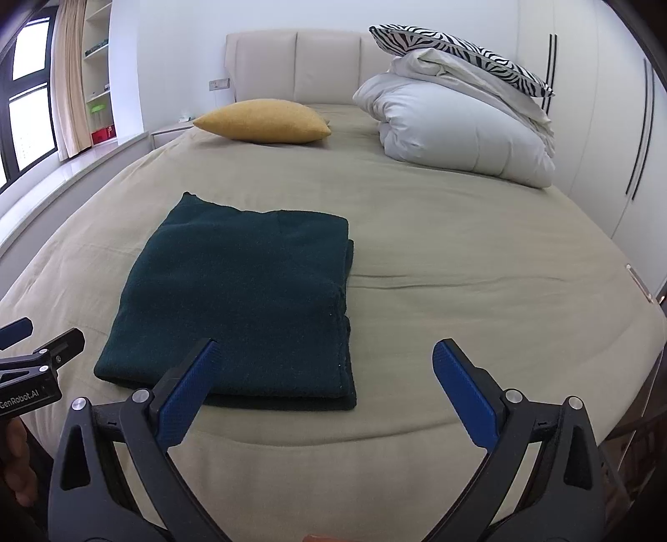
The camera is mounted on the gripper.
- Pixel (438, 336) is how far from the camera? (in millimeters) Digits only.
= 201
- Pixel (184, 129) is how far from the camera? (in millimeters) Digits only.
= 1302
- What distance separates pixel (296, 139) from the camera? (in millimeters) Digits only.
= 604
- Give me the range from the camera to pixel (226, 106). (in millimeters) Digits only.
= 544
